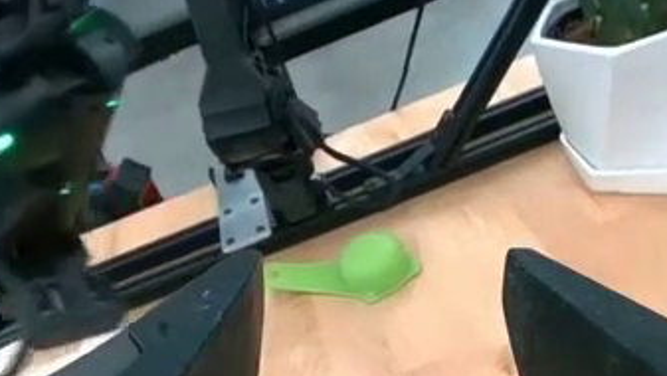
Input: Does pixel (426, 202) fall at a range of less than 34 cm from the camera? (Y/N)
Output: N
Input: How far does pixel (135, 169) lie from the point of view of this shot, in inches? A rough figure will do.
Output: 79 in
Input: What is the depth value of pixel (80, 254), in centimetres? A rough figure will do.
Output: 38 cm
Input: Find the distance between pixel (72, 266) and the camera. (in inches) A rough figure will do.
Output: 14 in
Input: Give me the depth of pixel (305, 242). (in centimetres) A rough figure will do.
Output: 61 cm
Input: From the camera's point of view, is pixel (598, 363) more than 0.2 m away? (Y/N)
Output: N
